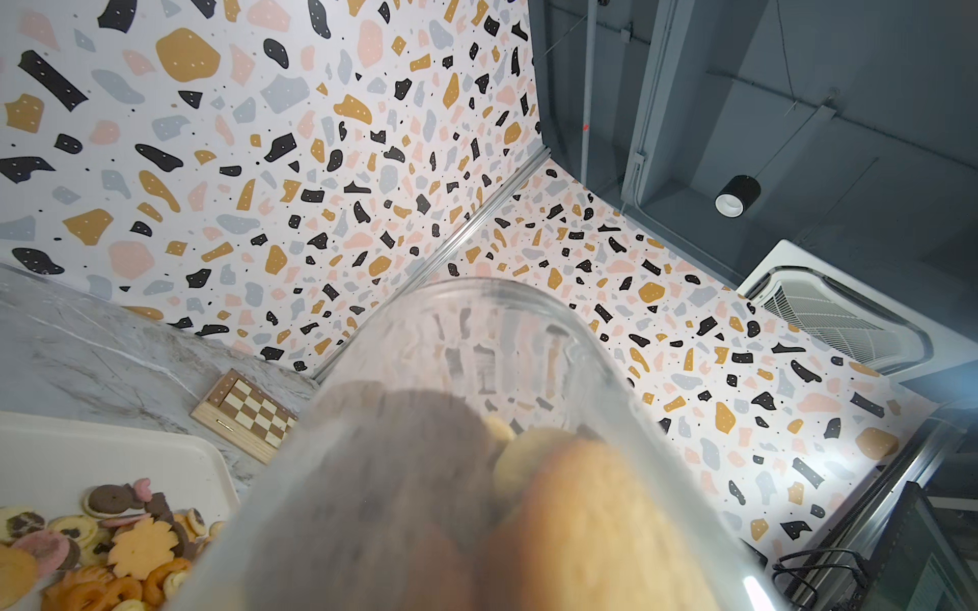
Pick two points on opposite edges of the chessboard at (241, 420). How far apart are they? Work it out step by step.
Actual size ≈ 9.8 cm
Edges: (228, 440), (263, 391)
Size in the image = sqrt((263 - 228)^2 + (440 - 391)^2) = 60 px
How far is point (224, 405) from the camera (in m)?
0.488
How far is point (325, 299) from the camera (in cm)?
82.8
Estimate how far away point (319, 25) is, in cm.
52.3
